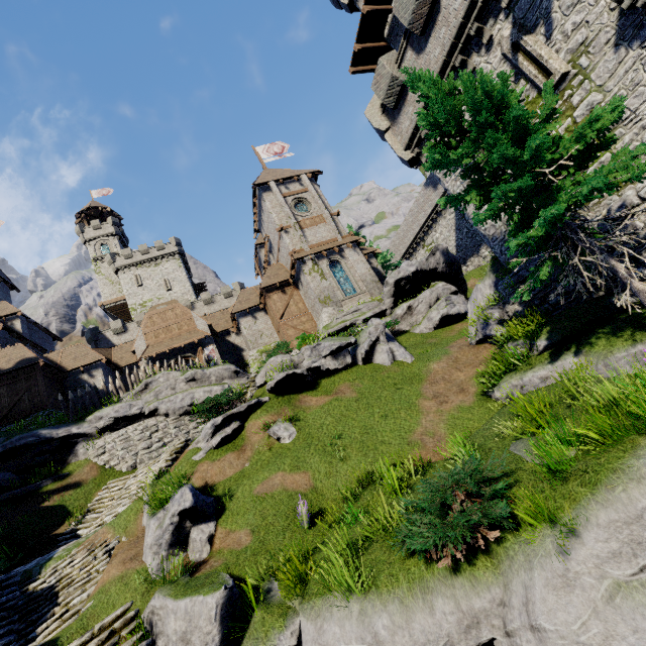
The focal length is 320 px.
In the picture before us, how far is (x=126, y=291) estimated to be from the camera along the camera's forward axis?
51.5m

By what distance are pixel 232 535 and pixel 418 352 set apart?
39.9 ft

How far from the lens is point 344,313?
24891mm

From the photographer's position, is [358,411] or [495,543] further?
[358,411]

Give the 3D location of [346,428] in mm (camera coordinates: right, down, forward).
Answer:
(917, 4077, 12484)

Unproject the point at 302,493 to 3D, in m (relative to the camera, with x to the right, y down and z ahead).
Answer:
(-0.65, 5.36, 10.17)

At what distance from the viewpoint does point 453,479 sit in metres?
5.34

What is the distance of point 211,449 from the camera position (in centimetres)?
1325

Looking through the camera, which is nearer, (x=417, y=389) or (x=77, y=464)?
(x=417, y=389)

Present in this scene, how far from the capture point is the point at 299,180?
105 feet

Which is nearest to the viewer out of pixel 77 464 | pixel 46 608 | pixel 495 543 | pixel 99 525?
pixel 495 543

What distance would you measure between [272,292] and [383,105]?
57.2ft

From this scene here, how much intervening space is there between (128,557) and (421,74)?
1700 centimetres

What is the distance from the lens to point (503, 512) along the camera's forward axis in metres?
4.36

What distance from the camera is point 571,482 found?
15.1 ft

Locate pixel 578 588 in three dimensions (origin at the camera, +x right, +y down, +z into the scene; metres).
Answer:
(3.06, 3.18, 3.86)

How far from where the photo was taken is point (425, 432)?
1106cm

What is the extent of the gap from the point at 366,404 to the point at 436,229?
27.2m

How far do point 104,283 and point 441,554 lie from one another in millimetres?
63337

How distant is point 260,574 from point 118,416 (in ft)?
48.6

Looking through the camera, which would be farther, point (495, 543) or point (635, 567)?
point (495, 543)

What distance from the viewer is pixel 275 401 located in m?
14.9

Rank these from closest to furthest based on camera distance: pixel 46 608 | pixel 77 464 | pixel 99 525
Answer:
1. pixel 46 608
2. pixel 99 525
3. pixel 77 464
